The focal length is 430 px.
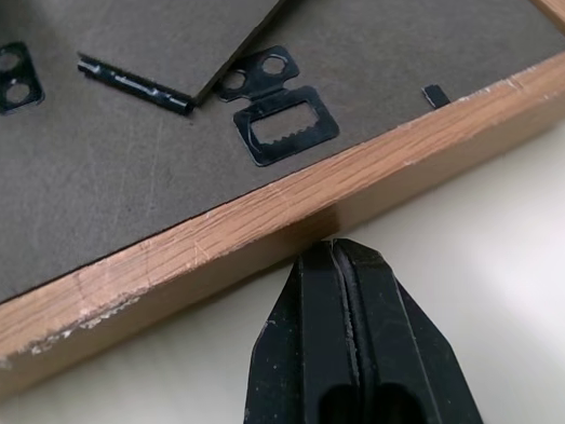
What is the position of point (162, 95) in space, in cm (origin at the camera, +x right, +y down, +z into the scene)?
(-2.7, -2.7, 9.7)

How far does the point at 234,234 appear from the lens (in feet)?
0.27

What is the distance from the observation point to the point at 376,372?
0.189ft

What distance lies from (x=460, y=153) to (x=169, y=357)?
3.23 inches

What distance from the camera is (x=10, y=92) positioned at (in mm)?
101

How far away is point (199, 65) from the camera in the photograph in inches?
3.89

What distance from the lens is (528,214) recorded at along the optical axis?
0.11 m

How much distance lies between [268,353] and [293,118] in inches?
2.11

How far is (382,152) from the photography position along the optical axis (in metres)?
0.09

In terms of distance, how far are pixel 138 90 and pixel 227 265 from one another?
4.6 cm

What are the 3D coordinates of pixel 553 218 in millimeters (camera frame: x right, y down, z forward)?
(73, 2, 112)

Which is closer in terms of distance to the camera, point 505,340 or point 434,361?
point 434,361

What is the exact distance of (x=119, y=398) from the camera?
0.10 meters

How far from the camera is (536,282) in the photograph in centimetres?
10.5

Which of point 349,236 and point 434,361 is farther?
point 349,236

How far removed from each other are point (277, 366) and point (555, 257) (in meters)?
0.09

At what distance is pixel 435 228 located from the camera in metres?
0.11

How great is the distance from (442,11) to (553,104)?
0.121 feet

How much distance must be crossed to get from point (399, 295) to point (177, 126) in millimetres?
59

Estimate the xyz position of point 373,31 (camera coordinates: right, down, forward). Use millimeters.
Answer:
(23, -46, 107)

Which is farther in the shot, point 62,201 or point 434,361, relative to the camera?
point 62,201
